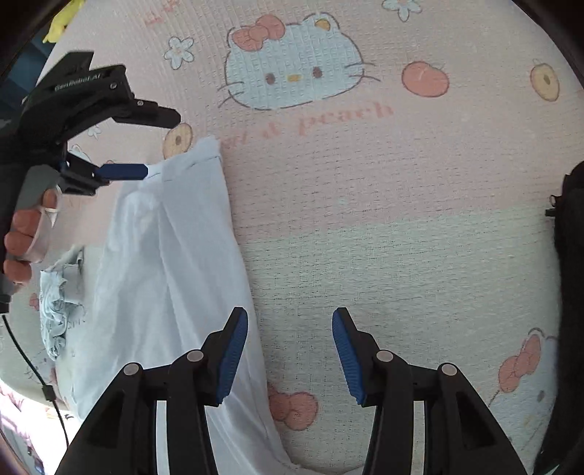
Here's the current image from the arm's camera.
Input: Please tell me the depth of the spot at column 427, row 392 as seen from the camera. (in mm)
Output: Looks like 59 mm.
